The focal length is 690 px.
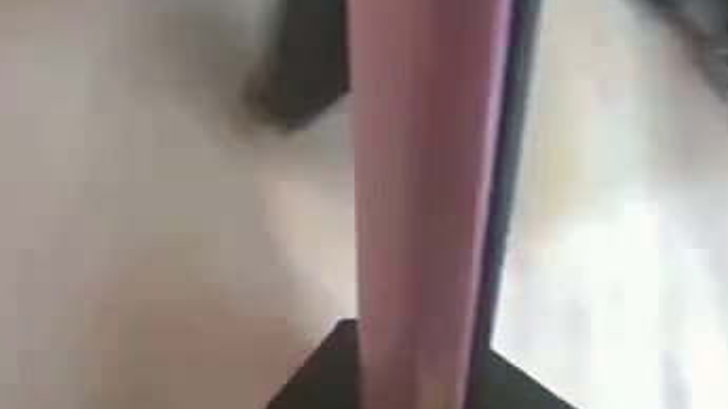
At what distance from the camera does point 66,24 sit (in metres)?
0.139

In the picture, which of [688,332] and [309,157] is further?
[688,332]

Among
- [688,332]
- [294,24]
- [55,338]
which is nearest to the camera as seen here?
[55,338]

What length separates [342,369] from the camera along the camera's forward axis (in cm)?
8.4

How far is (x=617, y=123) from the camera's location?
28.7 cm

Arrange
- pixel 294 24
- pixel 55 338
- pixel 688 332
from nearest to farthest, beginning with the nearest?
pixel 55 338 < pixel 294 24 < pixel 688 332

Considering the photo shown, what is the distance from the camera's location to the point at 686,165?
32.0cm

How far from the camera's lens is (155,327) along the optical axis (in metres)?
0.128

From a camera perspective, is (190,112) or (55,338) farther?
(190,112)

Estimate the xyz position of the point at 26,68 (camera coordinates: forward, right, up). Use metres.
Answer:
(0.130, -0.065, 0.026)

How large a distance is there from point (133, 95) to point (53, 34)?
2.0 cm

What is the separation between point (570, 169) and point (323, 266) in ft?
0.411

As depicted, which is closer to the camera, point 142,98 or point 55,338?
point 55,338

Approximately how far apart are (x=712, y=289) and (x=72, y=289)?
0.265 meters

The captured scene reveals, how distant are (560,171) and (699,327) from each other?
0.092 m

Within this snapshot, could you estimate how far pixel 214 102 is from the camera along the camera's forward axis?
157 millimetres

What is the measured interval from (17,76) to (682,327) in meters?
0.242

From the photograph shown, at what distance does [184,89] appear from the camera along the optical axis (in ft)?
0.502

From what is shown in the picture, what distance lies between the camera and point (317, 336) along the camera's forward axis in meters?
0.152

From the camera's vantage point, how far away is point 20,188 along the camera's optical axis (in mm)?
121

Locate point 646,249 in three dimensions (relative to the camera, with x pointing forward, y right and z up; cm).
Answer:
(26.7, 10.7, -1.7)

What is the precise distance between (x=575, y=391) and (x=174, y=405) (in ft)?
0.424

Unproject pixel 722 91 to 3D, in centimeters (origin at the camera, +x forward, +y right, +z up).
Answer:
(38.6, 19.4, 6.1)
